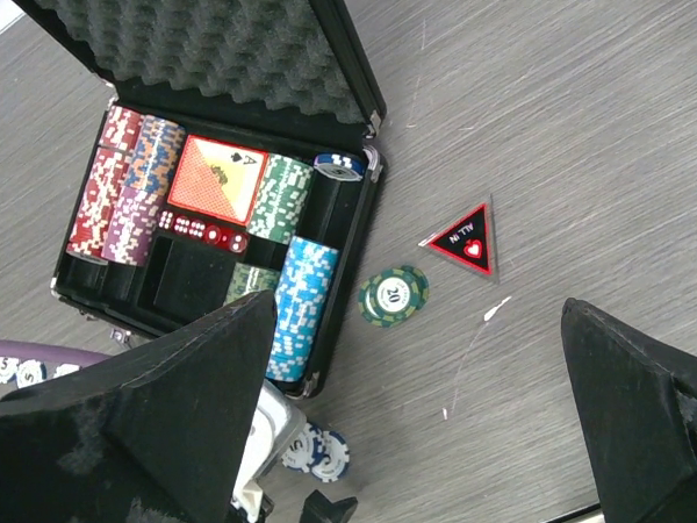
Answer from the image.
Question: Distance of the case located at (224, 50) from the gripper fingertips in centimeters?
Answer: 31.1 cm

